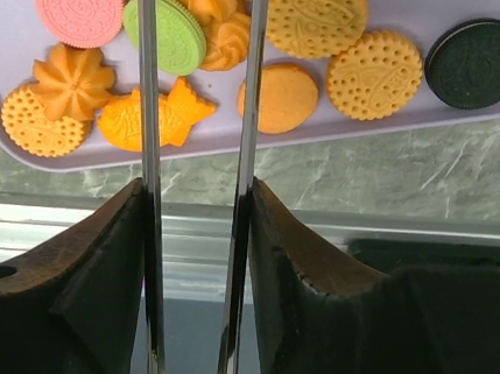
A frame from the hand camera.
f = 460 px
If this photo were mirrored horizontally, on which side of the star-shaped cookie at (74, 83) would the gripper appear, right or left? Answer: left
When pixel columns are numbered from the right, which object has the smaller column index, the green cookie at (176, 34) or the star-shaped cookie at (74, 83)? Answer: the green cookie
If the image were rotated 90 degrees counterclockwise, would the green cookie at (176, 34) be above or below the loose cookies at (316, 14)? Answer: below
